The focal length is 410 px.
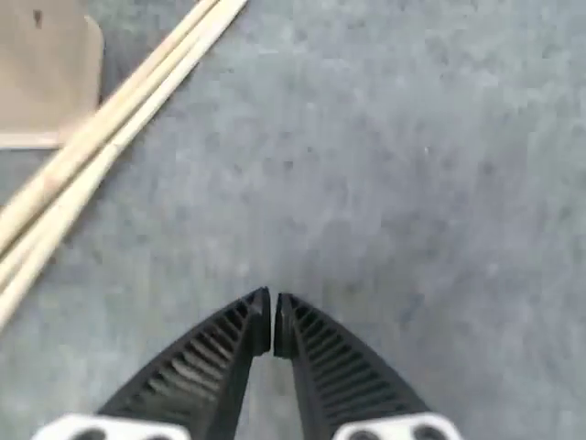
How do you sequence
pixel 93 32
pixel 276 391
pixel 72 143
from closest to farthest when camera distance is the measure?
pixel 276 391 < pixel 72 143 < pixel 93 32

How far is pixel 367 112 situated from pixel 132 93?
0.10 meters

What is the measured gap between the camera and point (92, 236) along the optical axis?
0.17 m

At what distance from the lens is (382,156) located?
183mm

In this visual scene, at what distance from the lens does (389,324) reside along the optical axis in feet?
0.53

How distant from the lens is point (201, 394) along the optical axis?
0.08m

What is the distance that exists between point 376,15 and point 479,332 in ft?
0.52

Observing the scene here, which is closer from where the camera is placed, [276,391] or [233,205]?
[276,391]

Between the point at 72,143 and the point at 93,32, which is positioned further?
the point at 93,32

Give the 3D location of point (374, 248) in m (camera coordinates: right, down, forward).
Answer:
(0.030, 0.012, 0.169)

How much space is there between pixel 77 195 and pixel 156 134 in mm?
41

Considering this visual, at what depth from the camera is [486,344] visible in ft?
0.53

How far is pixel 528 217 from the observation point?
0.18 meters

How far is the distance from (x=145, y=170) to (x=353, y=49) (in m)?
0.11

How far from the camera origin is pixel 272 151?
181 mm

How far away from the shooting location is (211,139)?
18.1 cm

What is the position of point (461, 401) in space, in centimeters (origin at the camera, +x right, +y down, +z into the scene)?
(5.9, 6.7, 15.3)

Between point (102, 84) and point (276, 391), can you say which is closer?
point (276, 391)

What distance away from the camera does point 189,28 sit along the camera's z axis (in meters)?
0.20

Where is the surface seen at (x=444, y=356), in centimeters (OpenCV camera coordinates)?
(5.4, 5.2, 15.8)

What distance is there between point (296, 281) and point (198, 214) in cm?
4.9

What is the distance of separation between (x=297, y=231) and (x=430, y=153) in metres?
0.07

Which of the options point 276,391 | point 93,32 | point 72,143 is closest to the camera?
point 276,391
